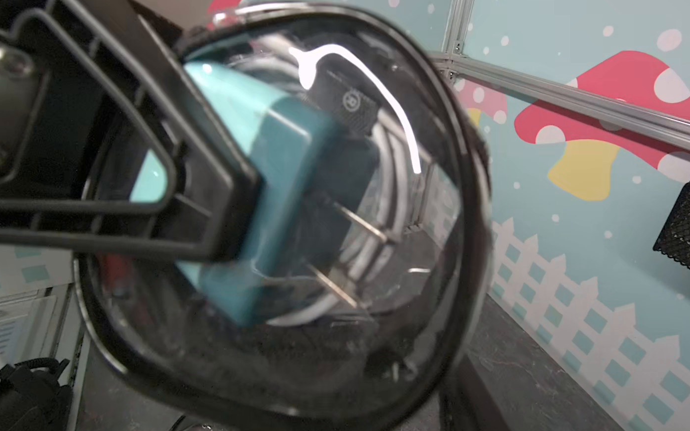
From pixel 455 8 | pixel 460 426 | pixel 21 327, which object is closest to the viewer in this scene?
pixel 460 426

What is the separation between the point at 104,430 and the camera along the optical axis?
484mm

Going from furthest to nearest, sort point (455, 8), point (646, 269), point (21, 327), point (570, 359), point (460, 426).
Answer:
1. point (455, 8)
2. point (570, 359)
3. point (21, 327)
4. point (646, 269)
5. point (460, 426)

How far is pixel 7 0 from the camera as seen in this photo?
71 millimetres

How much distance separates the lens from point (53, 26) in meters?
0.068

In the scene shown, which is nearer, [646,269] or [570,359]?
[646,269]

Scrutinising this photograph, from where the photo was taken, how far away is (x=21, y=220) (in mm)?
75

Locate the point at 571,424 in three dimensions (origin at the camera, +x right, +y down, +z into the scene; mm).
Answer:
(353, 299, 525)

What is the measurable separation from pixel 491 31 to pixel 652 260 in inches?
19.46

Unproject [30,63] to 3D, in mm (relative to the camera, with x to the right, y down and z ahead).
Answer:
(-69, -32, 76)

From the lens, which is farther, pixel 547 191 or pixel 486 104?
pixel 486 104

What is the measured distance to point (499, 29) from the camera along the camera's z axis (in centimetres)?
64.1

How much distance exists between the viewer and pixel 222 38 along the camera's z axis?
6.8cm

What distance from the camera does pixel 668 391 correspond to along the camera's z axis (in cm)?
49.5

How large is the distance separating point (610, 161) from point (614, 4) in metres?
0.231

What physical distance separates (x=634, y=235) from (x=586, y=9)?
1.163 feet

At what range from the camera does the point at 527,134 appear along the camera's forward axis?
0.629m

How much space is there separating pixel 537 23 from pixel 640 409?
2.104ft

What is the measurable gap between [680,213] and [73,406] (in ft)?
2.472

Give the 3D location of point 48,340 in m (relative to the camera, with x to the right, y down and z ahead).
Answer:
(-0.442, 0.171, 0.564)

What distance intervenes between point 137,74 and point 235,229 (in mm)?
34

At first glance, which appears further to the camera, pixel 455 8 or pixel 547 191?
pixel 455 8

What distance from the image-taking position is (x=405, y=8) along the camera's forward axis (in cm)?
65.8
